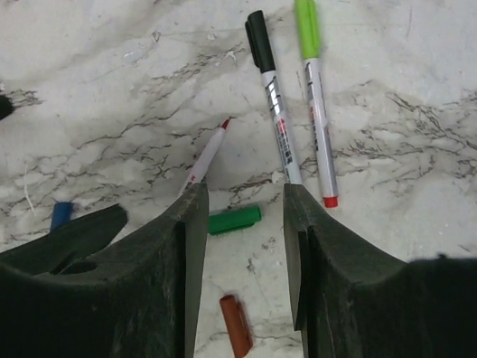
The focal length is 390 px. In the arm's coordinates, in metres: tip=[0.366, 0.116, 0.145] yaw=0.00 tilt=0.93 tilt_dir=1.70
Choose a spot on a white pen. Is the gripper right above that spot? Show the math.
White pen: at (255, 23)
Going straight down, the gripper lands at: (284, 177)
Error right in the picture ~ -0.017 m
Error up in the picture ~ 0.105 m
Picture right, in the arm's axes = (cos(yaw), sin(yaw)) = (cos(0.00), sin(0.00)) = (1.000, 0.000)
Picture up, in the arm's axes = (-sin(yaw), cos(yaw)) = (0.000, 1.000)
Move = error right * picture right + error up * picture up = -0.017 * (1.000, 0.000) + 0.105 * (0.000, 1.000) = (-0.017, 0.105) m
Target = tip + move = (0.366, 0.116) + (-0.017, 0.105) = (0.349, 0.221) m
Length of the move = sqrt((-0.017)**2 + 0.105**2) = 0.106 m
Lined up (within 0.02 m)? 0.106 >= 0.02, so no
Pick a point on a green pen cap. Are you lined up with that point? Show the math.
Green pen cap: at (229, 221)
Going straight down, the gripper lands at: (284, 177)
Error right in the picture ~ -0.037 m
Error up in the picture ~ -0.030 m
Picture right, in the arm's axes = (cos(yaw), sin(yaw)) = (cos(0.00), sin(0.00)) = (1.000, 0.000)
Picture up, in the arm's axes = (-sin(yaw), cos(yaw)) = (0.000, 1.000)
Move = error right * picture right + error up * picture up = -0.037 * (1.000, 0.000) + (-0.030) * (0.000, 1.000) = (-0.037, -0.030) m
Target = tip + move = (0.366, 0.116) + (-0.037, -0.030) = (0.329, 0.086) m
Length of the move = sqrt((-0.037)**2 + (-0.030)**2) = 0.048 m
Lined up (within 0.02 m)? 0.048 >= 0.02, so no
